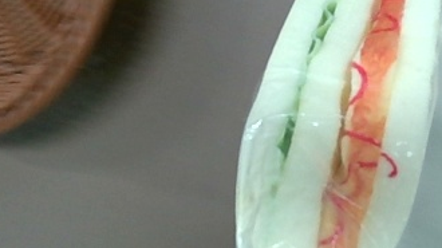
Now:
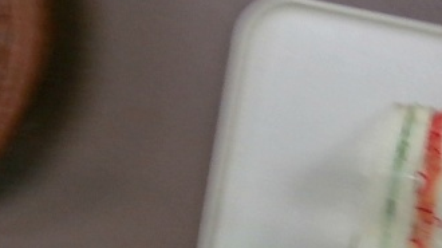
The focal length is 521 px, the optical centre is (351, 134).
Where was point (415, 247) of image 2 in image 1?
moved
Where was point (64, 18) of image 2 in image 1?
out of view
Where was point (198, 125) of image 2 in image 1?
hidden
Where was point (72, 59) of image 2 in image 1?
out of view
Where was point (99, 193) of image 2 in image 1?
[161, 139]
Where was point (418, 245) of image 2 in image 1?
moved
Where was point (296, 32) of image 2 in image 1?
out of view
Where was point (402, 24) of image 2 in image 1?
out of view
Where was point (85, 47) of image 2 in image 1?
out of view
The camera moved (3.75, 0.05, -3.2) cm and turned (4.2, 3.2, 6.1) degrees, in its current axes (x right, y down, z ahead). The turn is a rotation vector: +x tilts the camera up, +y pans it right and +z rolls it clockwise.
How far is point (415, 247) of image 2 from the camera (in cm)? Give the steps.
In image 1: it moved, so can't triangulate
Estimated depth ≈ 33.7 cm
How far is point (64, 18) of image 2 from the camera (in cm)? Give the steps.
In image 1: out of view, so can't triangulate
Estimated depth ≈ 37.2 cm
